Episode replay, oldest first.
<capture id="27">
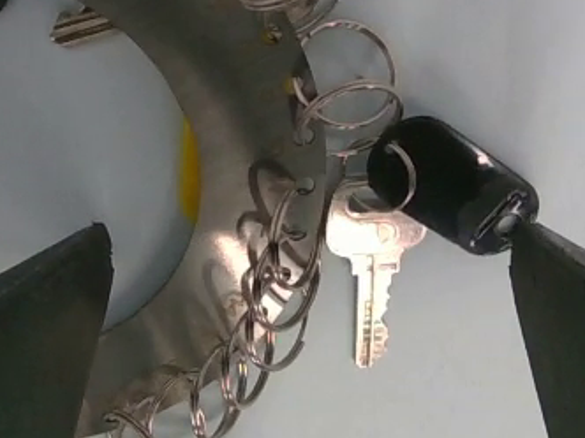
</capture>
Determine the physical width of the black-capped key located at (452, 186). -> 2 centimeters
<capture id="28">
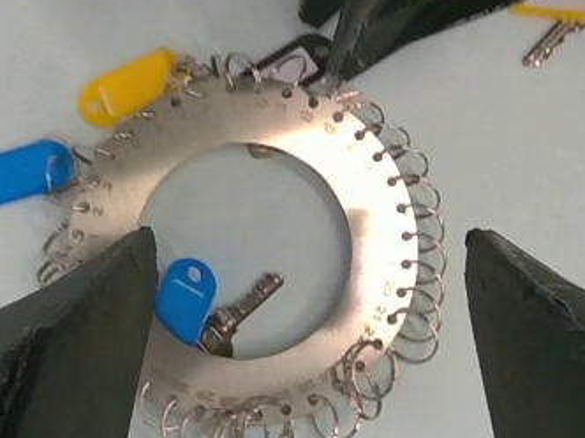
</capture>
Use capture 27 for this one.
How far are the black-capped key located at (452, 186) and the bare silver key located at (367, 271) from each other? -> 3 centimeters
